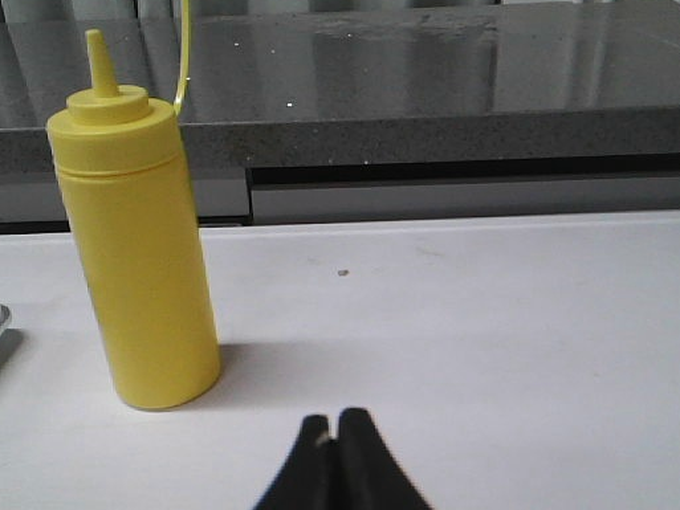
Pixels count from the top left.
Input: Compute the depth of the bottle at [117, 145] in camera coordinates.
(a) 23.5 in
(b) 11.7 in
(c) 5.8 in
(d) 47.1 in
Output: b
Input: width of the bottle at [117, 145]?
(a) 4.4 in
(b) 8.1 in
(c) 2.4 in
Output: c
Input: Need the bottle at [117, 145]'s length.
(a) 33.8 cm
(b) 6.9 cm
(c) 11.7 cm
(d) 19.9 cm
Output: d
